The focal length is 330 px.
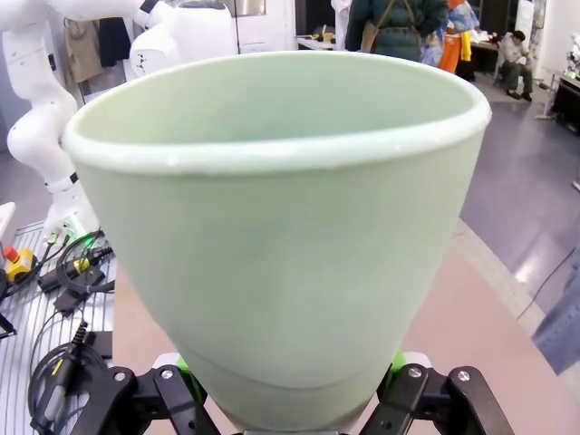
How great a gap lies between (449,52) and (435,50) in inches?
19.89

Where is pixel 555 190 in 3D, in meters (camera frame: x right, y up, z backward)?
(2.200, 0.327, -2.111)

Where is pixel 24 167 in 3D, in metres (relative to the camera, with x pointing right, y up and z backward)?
(-2.858, 0.673, -2.661)

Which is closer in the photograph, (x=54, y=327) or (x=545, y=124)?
(x=54, y=327)

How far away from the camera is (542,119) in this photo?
3.284 m

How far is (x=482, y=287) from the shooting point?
475 millimetres

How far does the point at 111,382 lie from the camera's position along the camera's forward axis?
0.082 meters

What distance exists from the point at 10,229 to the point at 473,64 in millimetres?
5583

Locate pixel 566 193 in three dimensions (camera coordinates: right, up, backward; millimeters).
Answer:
(2317, 308, -2078)

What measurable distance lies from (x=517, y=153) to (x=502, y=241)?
1415 mm

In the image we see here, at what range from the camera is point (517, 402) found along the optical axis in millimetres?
323

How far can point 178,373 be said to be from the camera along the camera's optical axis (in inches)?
3.61

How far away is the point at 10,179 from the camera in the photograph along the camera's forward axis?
2481 millimetres

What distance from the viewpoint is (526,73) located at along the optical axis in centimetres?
369.2

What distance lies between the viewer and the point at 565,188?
84.05 inches

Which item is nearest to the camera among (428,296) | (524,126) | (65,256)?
(428,296)

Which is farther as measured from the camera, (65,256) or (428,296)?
(65,256)

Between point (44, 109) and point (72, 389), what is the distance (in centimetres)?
61.8

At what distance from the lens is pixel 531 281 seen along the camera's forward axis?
1486mm

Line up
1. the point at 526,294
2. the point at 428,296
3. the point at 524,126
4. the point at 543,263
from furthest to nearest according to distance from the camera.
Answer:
1. the point at 524,126
2. the point at 543,263
3. the point at 526,294
4. the point at 428,296

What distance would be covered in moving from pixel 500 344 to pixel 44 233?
41.65 inches

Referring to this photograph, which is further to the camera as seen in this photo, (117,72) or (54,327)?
(117,72)

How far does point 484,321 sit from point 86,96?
4231 millimetres
